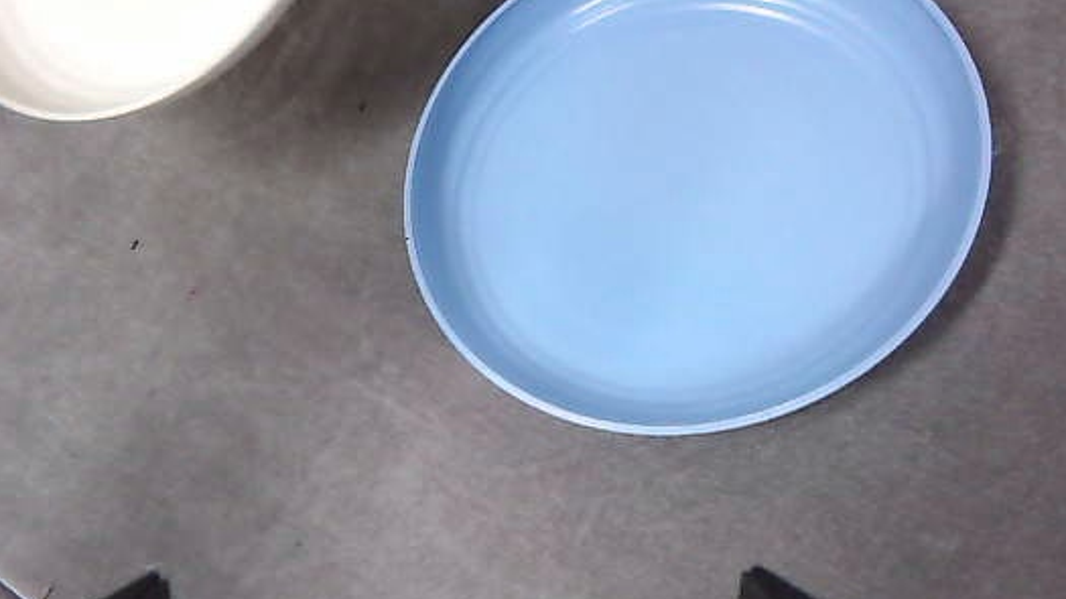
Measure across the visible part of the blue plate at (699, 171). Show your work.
True size: about 19.9 cm
Edge pixels: (407, 178), (991, 178)
Apparent size = 991 - 407 = 584 px
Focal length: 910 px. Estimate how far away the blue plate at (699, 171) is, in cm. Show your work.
Distance from the camera = focal length * true size / apparent size = 910 * 19.9 / 584 = 31.0 cm
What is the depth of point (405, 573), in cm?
33.4
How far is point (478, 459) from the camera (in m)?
0.34
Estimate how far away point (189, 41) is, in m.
0.38
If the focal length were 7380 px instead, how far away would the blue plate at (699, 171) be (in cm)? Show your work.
Distance from the camera = focal length * true size / apparent size = 7380 * 19.9 / 584 = 251.5 cm
